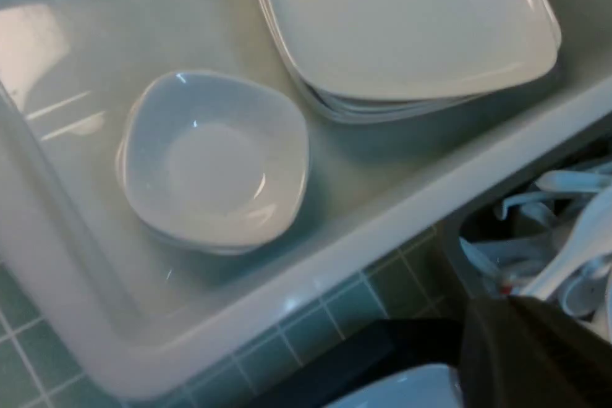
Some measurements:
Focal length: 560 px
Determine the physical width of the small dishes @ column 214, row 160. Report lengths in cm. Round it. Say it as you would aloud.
thirteen centimetres

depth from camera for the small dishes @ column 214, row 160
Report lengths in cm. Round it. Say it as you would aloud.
forty-two centimetres

